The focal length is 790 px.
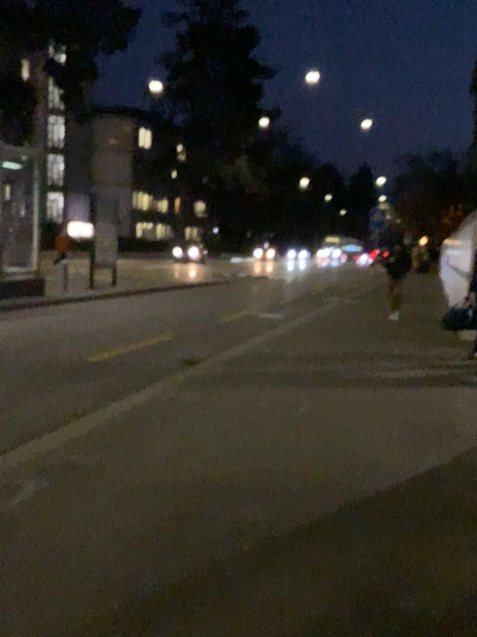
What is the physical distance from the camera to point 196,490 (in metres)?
4.38

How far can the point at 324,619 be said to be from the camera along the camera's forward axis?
2.90 m

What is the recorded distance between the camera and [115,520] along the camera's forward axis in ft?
12.6

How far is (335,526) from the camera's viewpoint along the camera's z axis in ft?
12.7

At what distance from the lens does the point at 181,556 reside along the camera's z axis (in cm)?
343

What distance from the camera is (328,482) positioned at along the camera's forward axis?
4.62m

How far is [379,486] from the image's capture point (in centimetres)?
458

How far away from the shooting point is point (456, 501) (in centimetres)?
438
